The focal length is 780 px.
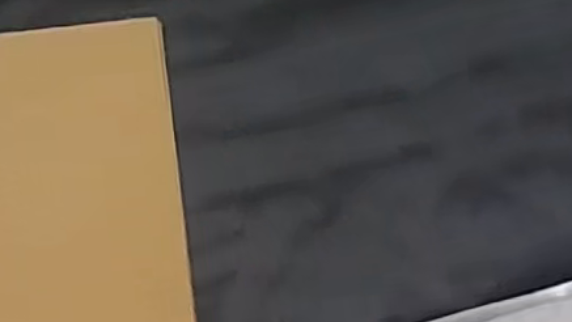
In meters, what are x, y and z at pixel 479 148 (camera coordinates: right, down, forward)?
(0.120, -0.007, 0.506)

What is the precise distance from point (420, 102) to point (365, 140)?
0.137ft

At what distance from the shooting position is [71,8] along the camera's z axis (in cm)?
50.6

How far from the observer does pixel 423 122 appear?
510mm

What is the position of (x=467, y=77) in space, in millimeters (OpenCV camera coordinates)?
(114, -52, 514)

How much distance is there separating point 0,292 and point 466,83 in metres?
0.32

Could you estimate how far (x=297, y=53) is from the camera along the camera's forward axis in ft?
1.71

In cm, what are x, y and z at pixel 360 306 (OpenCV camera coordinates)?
(4.5, 9.0, 48.6)

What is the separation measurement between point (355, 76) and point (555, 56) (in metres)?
0.13

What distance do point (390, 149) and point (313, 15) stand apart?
3.98 inches

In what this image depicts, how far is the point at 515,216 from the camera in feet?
1.63

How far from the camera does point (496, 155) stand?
0.51m

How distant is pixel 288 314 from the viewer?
48.2 centimetres

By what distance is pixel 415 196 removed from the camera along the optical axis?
0.50 meters

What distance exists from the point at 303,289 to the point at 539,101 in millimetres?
193

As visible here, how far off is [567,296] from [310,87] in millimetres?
207

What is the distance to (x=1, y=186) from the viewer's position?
474 mm

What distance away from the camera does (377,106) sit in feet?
1.69
